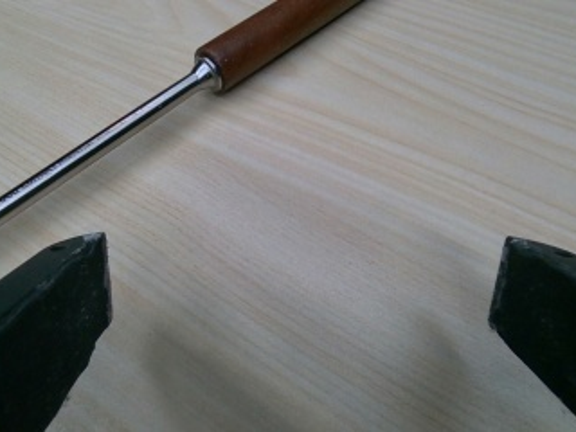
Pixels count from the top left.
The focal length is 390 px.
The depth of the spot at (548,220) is 133 mm.
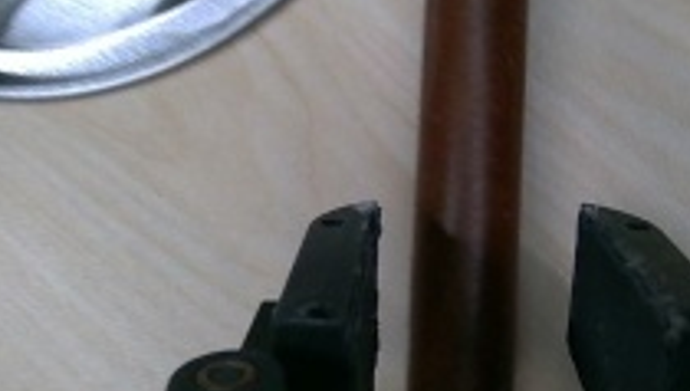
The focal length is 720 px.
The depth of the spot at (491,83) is 98 mm.
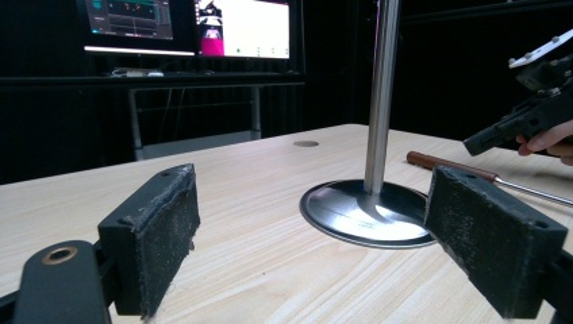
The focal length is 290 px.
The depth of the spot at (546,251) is 64 mm.
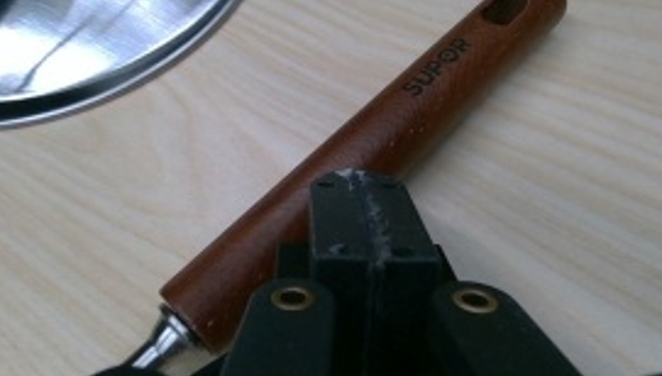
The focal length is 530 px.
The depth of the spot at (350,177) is 95 mm.
